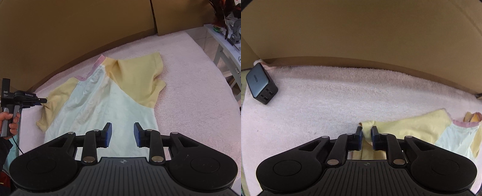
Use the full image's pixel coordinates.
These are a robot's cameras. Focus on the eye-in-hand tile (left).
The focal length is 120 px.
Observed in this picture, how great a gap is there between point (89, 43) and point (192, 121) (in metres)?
0.360

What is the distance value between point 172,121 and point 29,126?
53.1 centimetres

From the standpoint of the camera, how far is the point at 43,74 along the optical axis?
407mm

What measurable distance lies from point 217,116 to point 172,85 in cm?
13.8

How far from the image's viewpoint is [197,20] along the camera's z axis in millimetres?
255

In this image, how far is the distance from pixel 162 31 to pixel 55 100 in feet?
1.365

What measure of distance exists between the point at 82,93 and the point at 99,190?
0.285 meters

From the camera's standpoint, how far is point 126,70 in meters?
0.294

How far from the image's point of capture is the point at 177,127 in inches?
8.68

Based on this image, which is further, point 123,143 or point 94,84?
point 94,84

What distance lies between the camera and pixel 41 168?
4.1 cm

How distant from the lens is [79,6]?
8.30 inches

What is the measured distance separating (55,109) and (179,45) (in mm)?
438

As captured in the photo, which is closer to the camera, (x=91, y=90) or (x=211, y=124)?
(x=211, y=124)

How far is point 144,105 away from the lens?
0.247m

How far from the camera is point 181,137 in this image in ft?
0.260

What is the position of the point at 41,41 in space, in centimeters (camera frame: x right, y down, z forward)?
(-24.9, -17.9, 26.9)

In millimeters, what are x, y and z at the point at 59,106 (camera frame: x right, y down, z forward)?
(-195, 26, 330)

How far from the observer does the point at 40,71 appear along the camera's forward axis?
38.6cm

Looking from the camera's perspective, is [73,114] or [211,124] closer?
[211,124]

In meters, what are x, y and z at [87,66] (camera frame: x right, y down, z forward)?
(-0.108, -0.104, 0.363)
